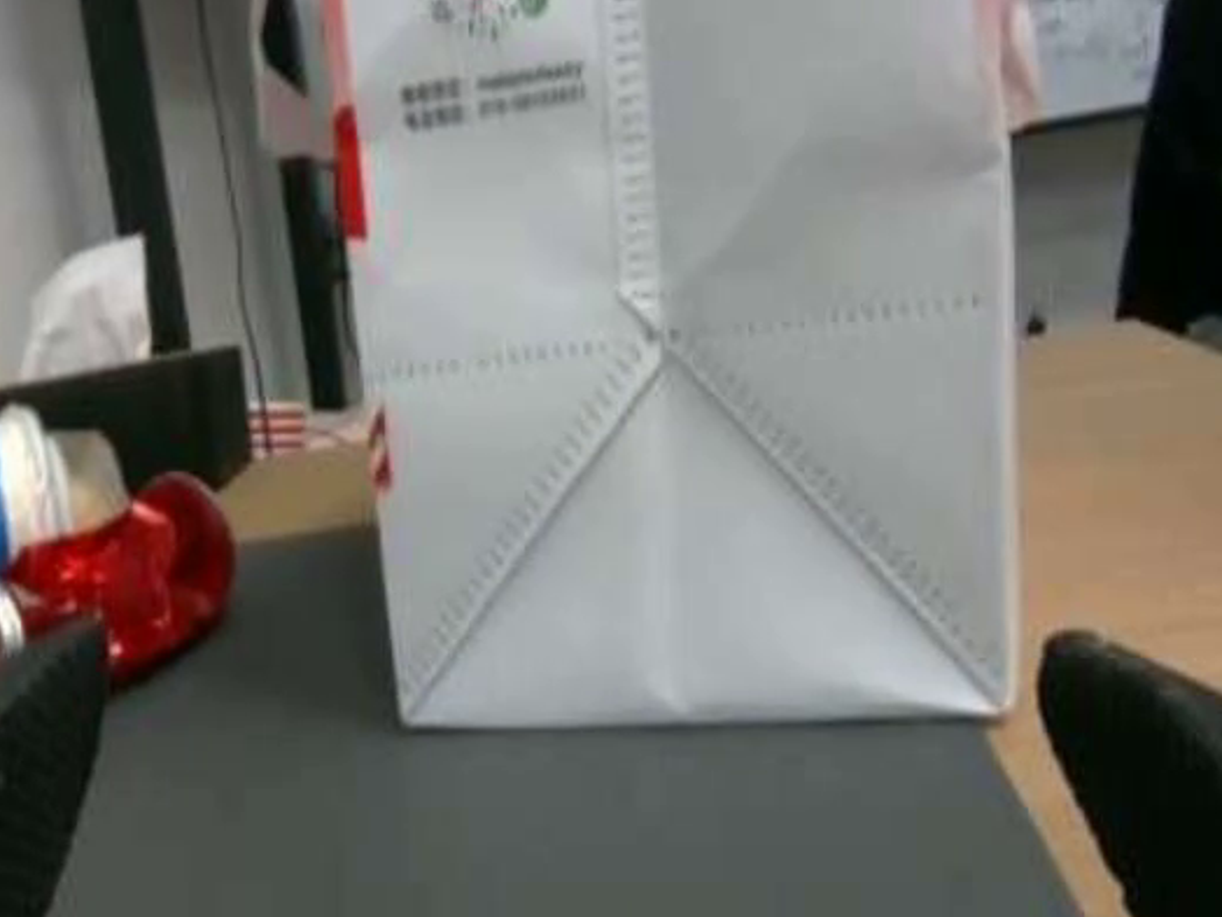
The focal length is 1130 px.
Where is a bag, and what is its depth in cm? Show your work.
Pixel: (668, 131)
Edges: (350, 246), (1010, 232)
Apparent span = sqrt((1010 - 350)**2 + (246 - 232)**2) = 660 px
True span ~ 18.7 cm
Distance from the camera = focal length * true span / apparent span = 1130 * 18.7 / 660 = 32.0 cm
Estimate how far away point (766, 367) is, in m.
0.322
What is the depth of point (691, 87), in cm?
31.5
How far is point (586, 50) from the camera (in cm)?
32.2
